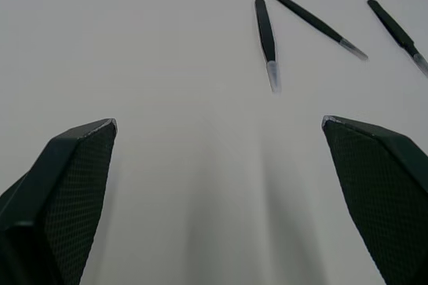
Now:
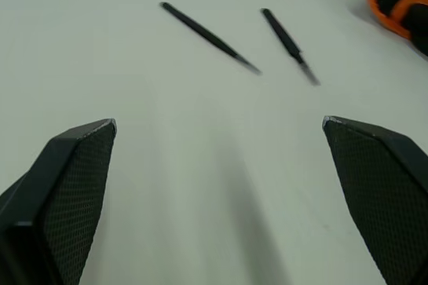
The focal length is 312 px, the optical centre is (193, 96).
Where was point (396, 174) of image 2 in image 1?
on the gripper
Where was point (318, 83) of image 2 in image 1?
out of view
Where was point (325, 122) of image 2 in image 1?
on the gripper
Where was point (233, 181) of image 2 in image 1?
hidden
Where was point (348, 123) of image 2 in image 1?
on the gripper
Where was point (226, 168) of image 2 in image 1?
hidden
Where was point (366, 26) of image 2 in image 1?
out of view
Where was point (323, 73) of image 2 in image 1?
out of view
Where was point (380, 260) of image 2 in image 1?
on the gripper
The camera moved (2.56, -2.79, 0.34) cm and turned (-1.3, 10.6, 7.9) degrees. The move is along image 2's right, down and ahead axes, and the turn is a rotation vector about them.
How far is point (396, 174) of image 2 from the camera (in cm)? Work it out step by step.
In image 1: it moves with the camera, so can't triangulate
Estimated depth ≈ 6.6 cm
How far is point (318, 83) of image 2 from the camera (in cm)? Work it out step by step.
In image 1: out of view, so can't triangulate
Estimated depth ≈ 22.7 cm
